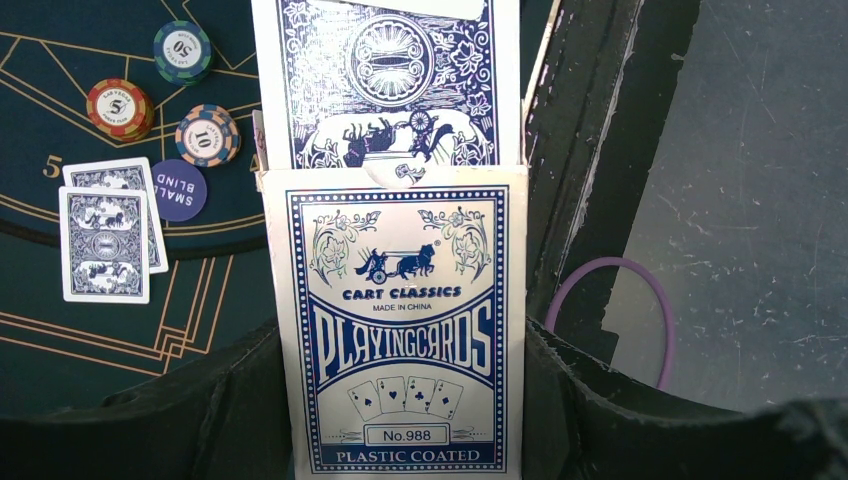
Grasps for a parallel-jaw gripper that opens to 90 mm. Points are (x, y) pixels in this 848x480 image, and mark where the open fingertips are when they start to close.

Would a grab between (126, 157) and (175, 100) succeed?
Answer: No

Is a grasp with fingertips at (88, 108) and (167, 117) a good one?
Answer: Yes

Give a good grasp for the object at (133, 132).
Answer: [[115, 155], [142, 73]]

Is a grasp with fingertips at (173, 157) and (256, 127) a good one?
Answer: Yes

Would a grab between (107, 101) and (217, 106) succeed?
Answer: No

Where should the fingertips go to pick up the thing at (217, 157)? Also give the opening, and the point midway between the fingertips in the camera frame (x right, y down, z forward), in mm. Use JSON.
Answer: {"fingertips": [[198, 180], [230, 95]], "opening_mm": 69, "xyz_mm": [-164, -80, 324]}

